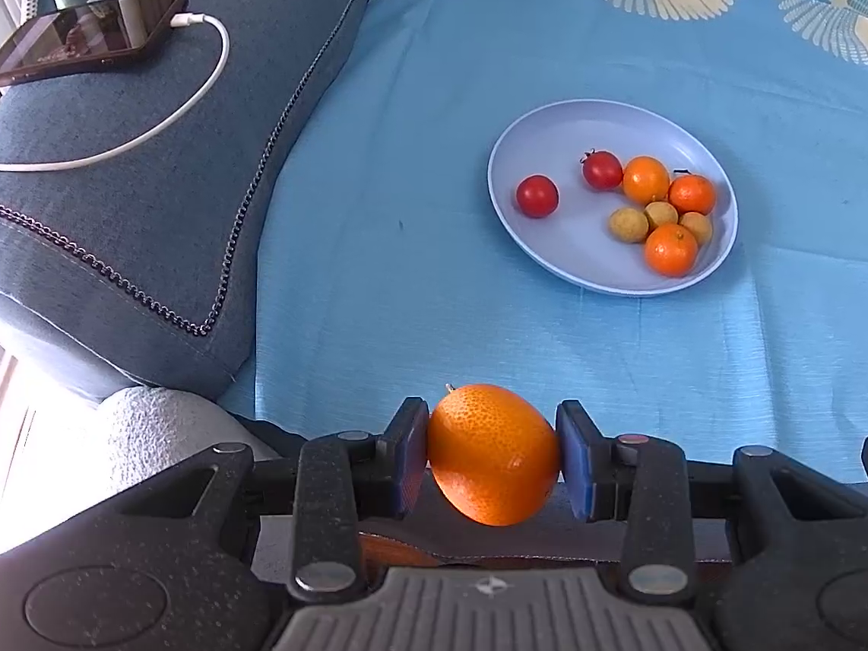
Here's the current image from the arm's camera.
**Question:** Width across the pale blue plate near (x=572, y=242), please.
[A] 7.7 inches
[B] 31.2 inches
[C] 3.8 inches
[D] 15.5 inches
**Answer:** A

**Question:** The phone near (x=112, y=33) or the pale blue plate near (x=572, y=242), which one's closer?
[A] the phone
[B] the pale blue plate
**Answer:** A

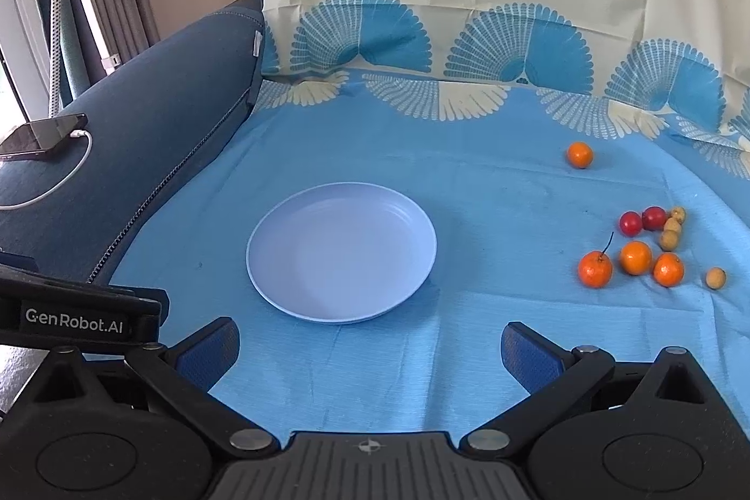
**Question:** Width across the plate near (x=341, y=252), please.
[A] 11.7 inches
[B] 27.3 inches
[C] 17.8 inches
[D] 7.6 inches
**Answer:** D

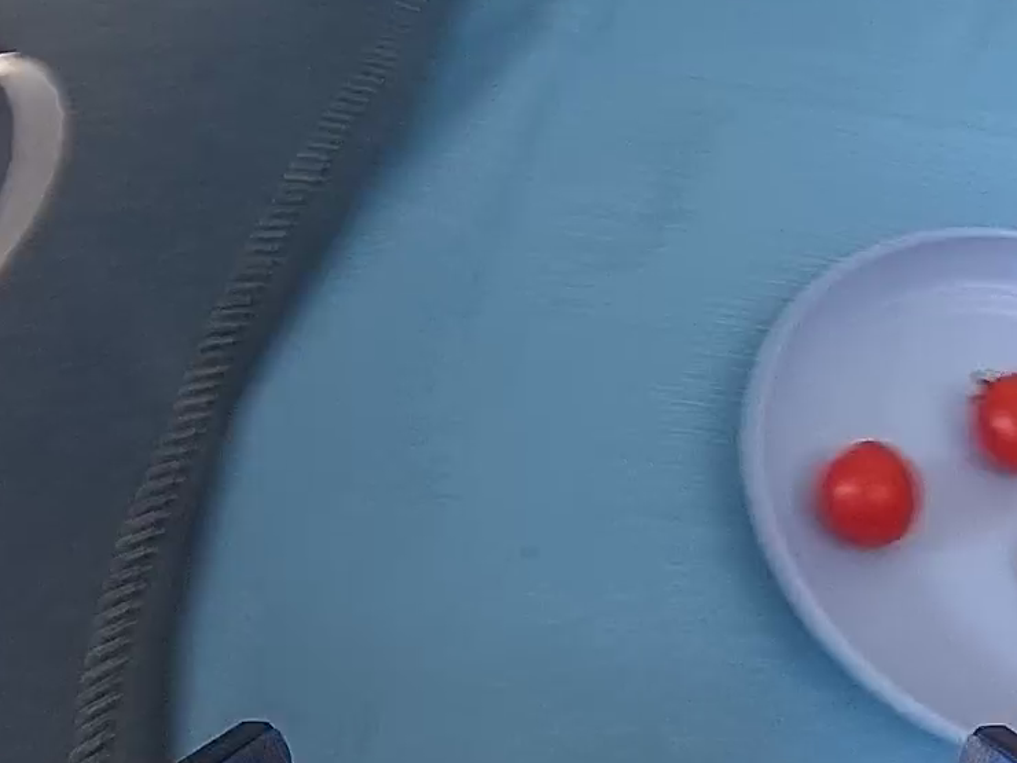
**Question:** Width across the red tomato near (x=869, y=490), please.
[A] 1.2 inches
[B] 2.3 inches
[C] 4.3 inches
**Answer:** A

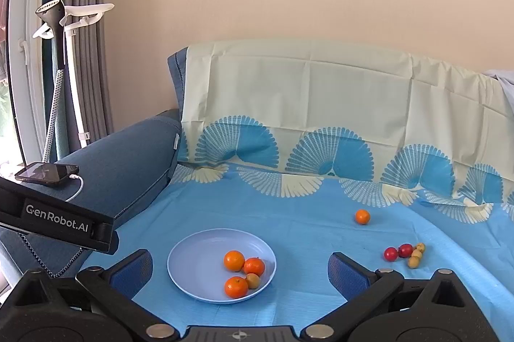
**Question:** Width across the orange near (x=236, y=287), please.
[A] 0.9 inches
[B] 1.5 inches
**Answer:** B

